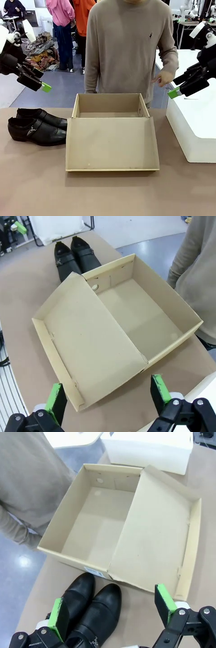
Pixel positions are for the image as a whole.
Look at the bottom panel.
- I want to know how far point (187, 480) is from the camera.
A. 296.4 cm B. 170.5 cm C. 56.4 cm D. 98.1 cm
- C.
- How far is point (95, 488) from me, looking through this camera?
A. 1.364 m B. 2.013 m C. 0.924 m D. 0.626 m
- D.
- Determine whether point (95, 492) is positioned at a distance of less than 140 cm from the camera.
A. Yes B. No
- A.
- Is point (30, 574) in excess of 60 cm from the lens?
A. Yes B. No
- A.
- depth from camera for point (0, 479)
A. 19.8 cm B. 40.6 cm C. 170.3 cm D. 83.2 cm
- B.
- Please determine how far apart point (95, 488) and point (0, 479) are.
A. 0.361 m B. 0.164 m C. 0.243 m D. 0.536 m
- A.
